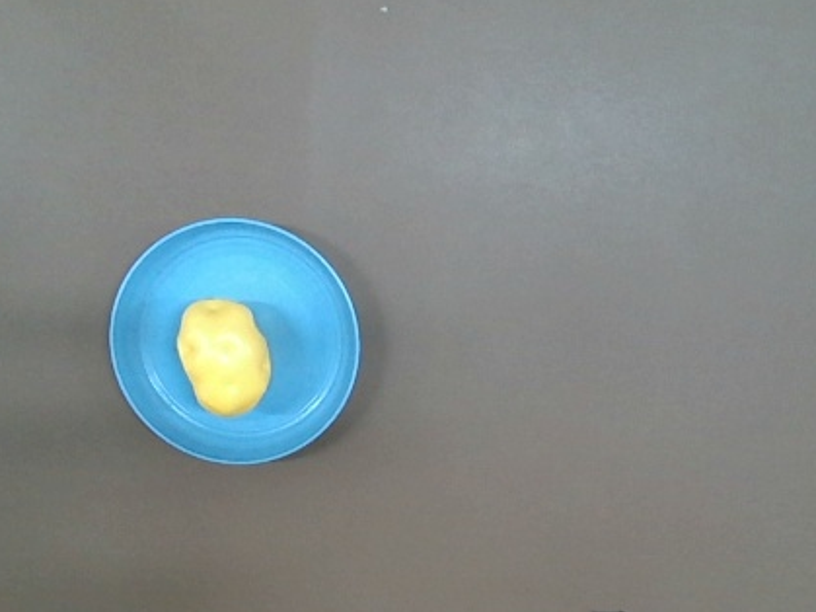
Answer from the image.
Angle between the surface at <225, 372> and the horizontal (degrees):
9 degrees
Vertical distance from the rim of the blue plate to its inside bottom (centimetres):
1.5 cm
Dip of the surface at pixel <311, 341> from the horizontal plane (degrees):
7 degrees
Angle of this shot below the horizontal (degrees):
83 degrees
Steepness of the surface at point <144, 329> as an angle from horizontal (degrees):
18 degrees
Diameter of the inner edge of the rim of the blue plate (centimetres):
18.4 cm
